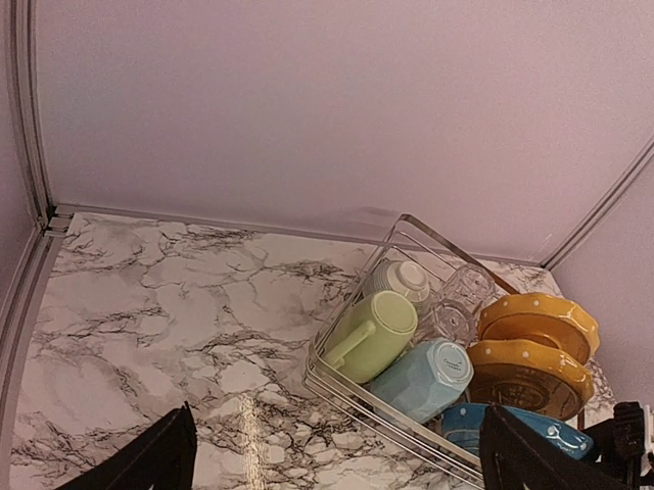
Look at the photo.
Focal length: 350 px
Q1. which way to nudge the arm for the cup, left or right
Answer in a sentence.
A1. Relative to the end effector, the cup falls on the right.

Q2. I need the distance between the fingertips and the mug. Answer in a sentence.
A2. The straight-line distance between the gripper tips and the mug is 25.2 cm.

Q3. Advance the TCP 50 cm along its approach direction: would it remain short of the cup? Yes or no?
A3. no

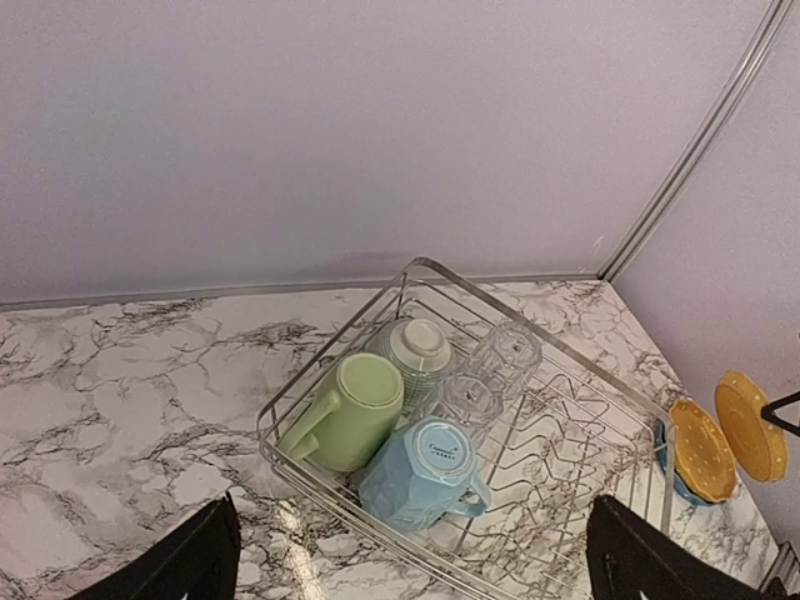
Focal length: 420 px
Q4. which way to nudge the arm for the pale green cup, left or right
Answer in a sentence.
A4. Relative to the end effector, the pale green cup falls on the left.

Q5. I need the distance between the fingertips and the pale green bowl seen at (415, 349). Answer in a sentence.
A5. The straight-line distance between the gripper tips and the pale green bowl is 35.8 cm.

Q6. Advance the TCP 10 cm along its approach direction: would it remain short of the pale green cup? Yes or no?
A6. yes

